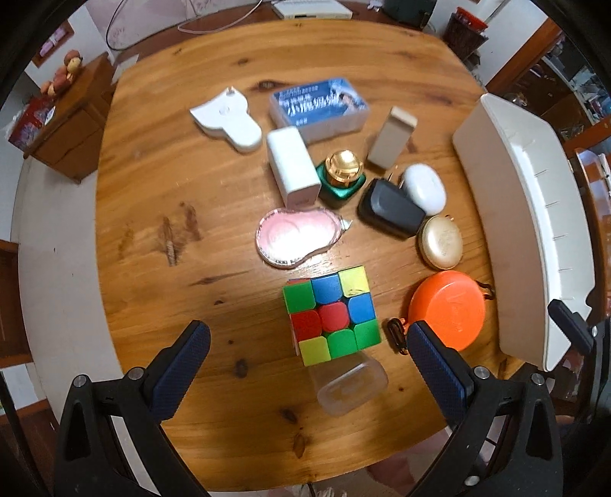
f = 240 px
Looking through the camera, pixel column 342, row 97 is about 18.8 cm away.
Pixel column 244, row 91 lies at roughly 21.6 cm from the camera.
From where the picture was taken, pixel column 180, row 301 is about 18.3 cm away.
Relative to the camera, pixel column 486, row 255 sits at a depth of 21.8 cm.
